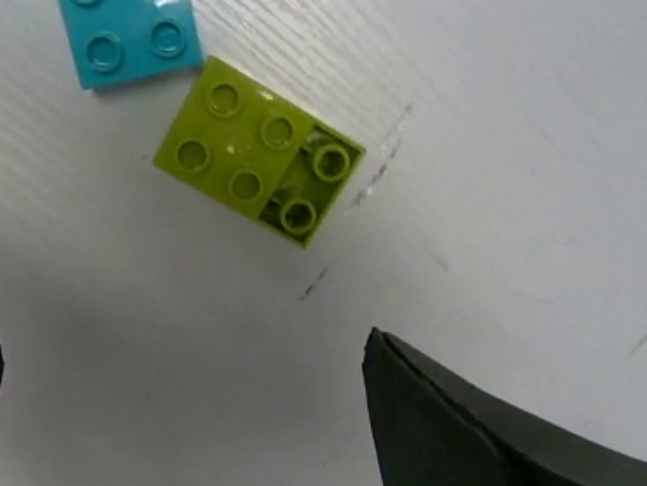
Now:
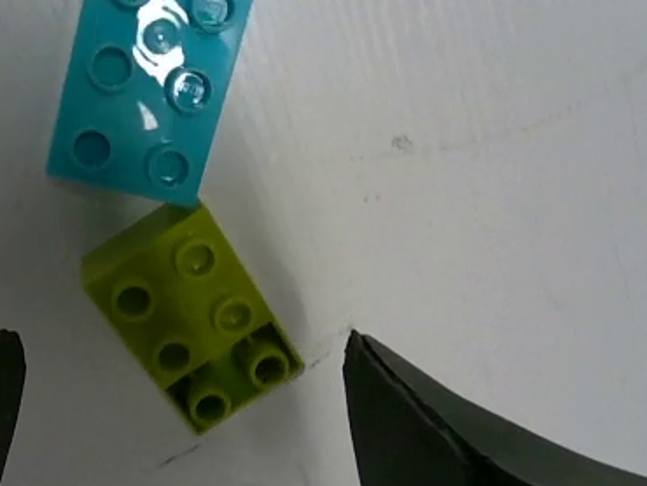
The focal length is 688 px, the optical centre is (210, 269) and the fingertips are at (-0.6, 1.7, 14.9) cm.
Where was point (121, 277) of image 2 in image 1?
[174, 140]
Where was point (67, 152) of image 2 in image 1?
[87, 66]
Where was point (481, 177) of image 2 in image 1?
out of view
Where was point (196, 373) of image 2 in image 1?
[276, 195]
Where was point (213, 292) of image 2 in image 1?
[249, 120]
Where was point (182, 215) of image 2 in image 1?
[199, 70]
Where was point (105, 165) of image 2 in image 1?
[118, 60]
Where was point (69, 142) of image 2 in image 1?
[84, 57]
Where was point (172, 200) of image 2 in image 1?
[185, 62]
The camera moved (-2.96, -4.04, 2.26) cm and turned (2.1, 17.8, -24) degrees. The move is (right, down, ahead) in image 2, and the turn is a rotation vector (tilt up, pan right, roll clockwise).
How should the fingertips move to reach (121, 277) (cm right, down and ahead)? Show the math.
Match in image 1: (174, 140)
Lens distortion: small
With the camera's turn undone = (174, 140) rotated by (-2.1, -17.8, 24) degrees = (12, 110)
Shift in y = 110 - 277 = -167 px
Pixels from centre = 110 - 269 = -159 px
Depth = (focal length · move down - pixels from centre · move ahead) / shift = (688 · (-4.04) - (-159) · 2.26) / (-167) = (-2779.52 - (-359.34)) / (-167) = -2420.18 / (-167) = 14.5 cm
Right of the camera = (x - centre x) · depth / focal length = (121 - 210) · 14.5 / 688 = -1.9 cm
Down from the camera = (y - centre y) · depth / focal length = (277 - 269) · 14.5 / 688 = 0.2 cm
Offset = (right, down, depth) - fingertips = (-1.9, 0.2, 14.5) - (-0.6, 1.7, 14.9) = (-1.3, -1.5, -0.4) cm
Between the fingers? maybe
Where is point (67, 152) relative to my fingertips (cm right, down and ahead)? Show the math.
Match in image 1: (87, 66)
Lens distortion: small
With the camera's turn undone = (87, 66) rotated by (-2.1, -17.8, 24) degrees = (-44, -5)
Shift in y = -5 - 152 = -157 px
Pixels from centre = -5 - 269 = -274 px
Depth = (focal length · move down - pixels from centre · move ahead) / shift = (688 · (-4.04) - (-274) · 2.26) / (-157) = (-2779.52 - (-619.24)) / (-157) = -2160.28 / (-157) = 13.8 cm
Right of the camera = (x - centre x) · depth / focal length = (67 - 210) · 13.8 / 688 = -2.9 cm
Down from the camera = (y - centre y) · depth / focal length = (152 - 269) · 13.8 / 688 = -2.3 cm
Offset = (right, down, depth) - fingertips = (-2.9, -2.3, 13.8) - (-0.6, 1.7, 14.9) = (-2.3, -4.0, -1.1) cm
Between the fingers? no
